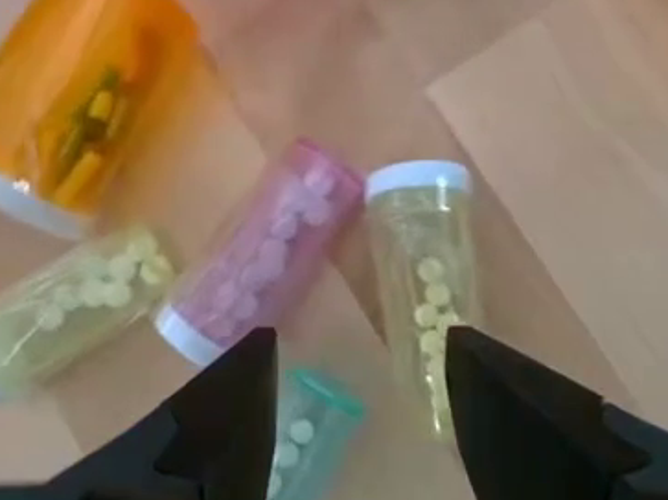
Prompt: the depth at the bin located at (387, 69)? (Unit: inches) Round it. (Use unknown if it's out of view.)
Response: unknown

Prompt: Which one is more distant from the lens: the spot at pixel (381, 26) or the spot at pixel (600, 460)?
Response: The spot at pixel (381, 26) is the farther one.

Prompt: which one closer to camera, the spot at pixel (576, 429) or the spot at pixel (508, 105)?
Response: the spot at pixel (576, 429)

